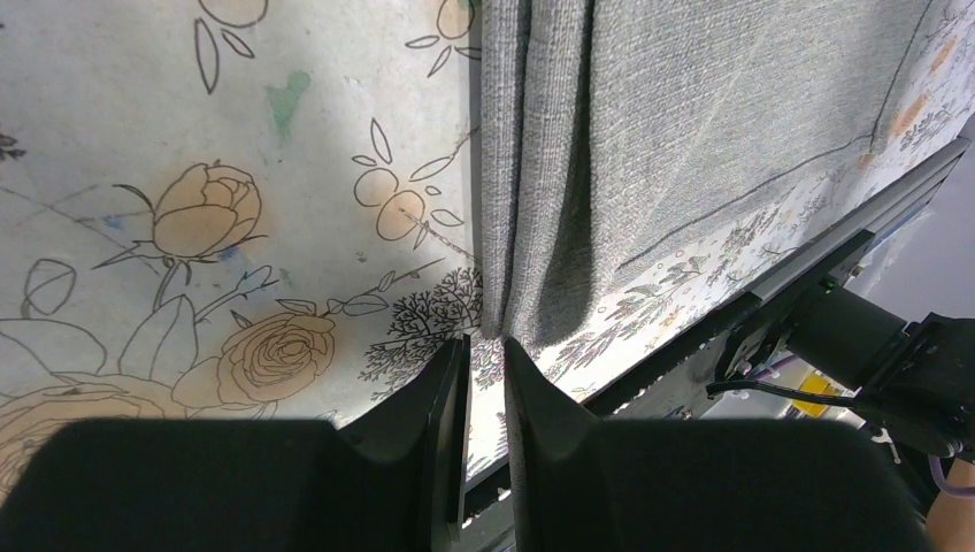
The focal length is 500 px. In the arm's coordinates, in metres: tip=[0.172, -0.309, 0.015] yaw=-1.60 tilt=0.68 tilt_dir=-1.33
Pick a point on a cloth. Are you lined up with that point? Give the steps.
Cloth: at (668, 108)
Where the gripper would land if it went straight down: (474, 335)
Offset right in the picture ≈ 0.065 m
Offset up in the picture ≈ 0.058 m
Picture right, in the arm's axes = (cos(yaw), sin(yaw)) = (cos(-1.60), sin(-1.60)) = (-0.029, -1.000)
Picture up, in the arm's axes = (-sin(yaw), cos(yaw)) = (1.000, -0.029)
Move = offset right * picture right + offset up * picture up = 0.065 * (-0.029, -1.000) + 0.058 * (1.000, -0.029) = (0.056, -0.067) m
New position = tip + move = (0.172, -0.309) + (0.056, -0.067) = (0.228, -0.376) m
Length of the move = sqrt(0.056^2 + (-0.067)^2) = 0.087 m
Lined up (within 0.02 m)? 0.087 >= 0.02, so no
